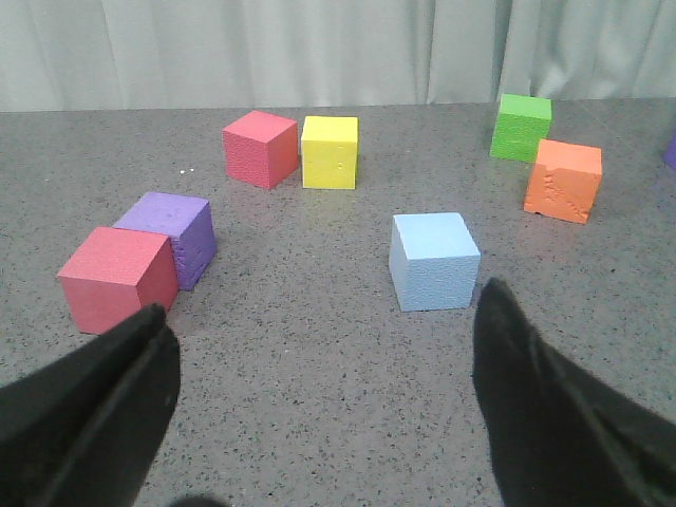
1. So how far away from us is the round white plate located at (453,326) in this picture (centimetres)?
I can't see the round white plate here.
2. Can you tell how far pixel (311,239) is from the camera (centimetres)?
51.6 cm
3. Let me know the depth of the red cube located at (119,277). Use centimetres.
37.6 cm
4. Can you see a purple cube? Return a boolean.
true
